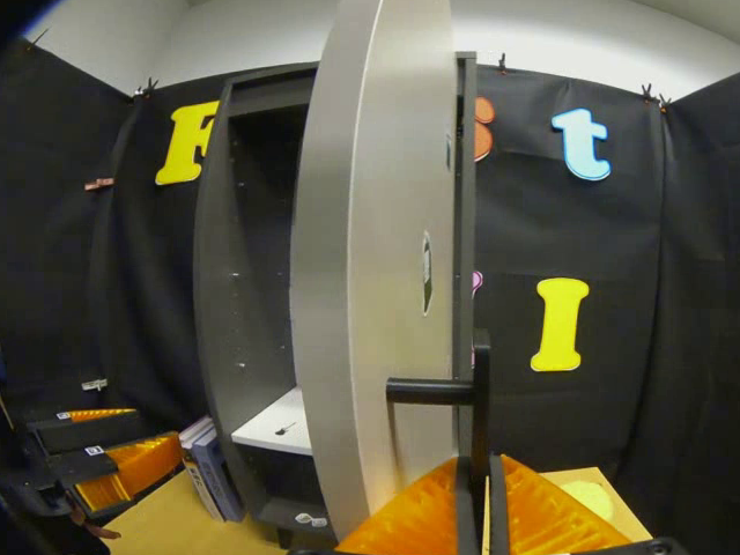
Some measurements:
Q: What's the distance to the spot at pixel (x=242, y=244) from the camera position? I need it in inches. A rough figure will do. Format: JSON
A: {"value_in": 24}
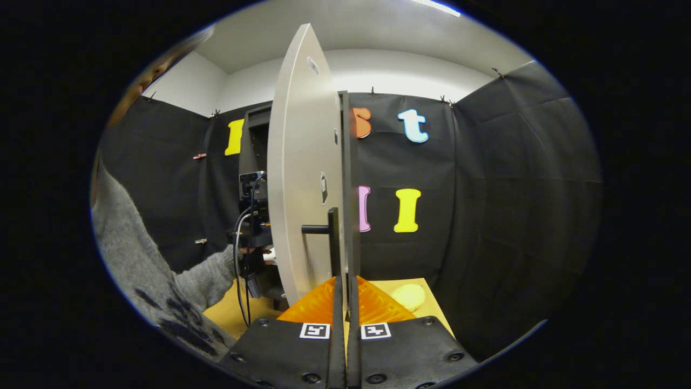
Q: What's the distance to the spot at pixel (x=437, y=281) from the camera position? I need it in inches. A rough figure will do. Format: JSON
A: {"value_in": 39}
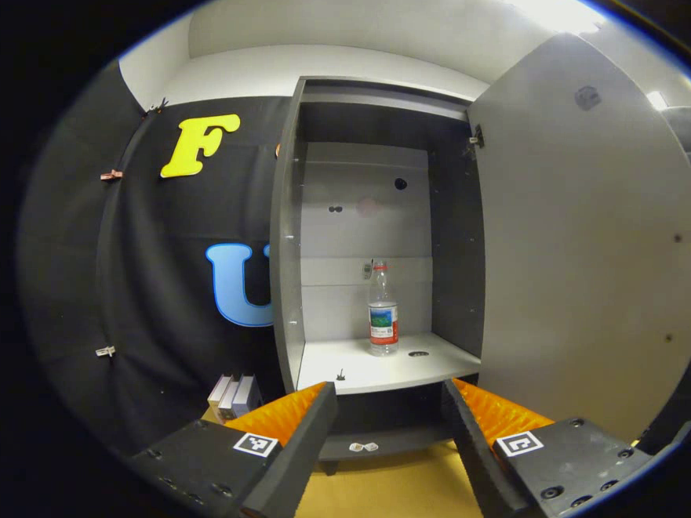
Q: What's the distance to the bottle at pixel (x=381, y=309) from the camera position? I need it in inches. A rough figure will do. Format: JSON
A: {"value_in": 20}
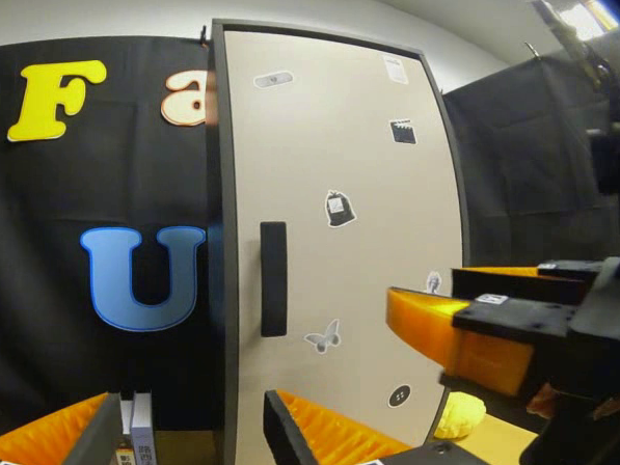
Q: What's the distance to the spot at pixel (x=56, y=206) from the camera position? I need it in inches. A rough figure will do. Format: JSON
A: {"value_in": 25}
